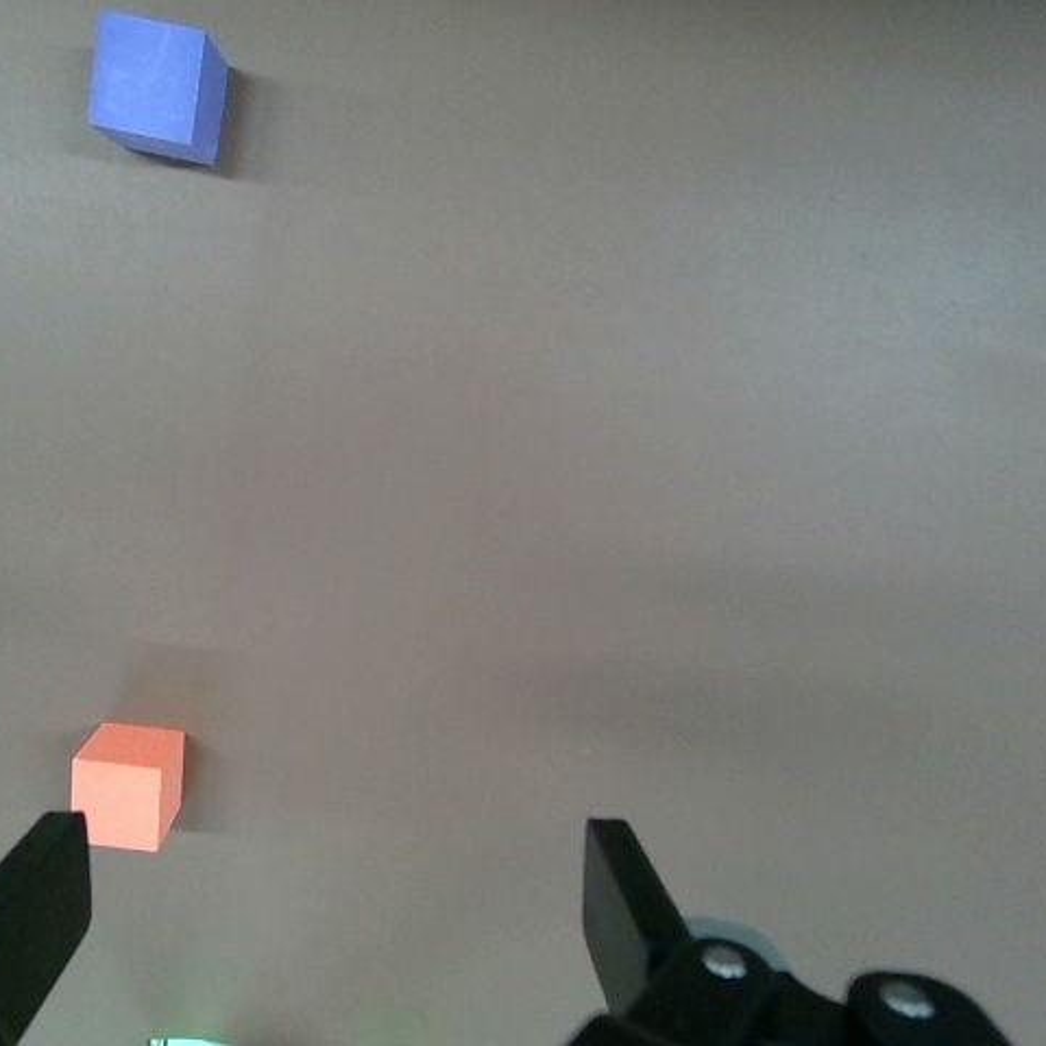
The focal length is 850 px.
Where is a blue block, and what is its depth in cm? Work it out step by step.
Pixel: (160, 70)
Opposite edges: (94, 75), (222, 100)
Size in the image = sqrt((222 - 94)^2 + (100 - 75)^2) = 130 px
Real size: about 7.4 cm
Depth = focal length * real size / size in the image = 850 * 7.4 / 130 = 48.4 cm
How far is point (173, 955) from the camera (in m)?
0.657
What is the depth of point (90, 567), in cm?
59.0
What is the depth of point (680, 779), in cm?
62.1
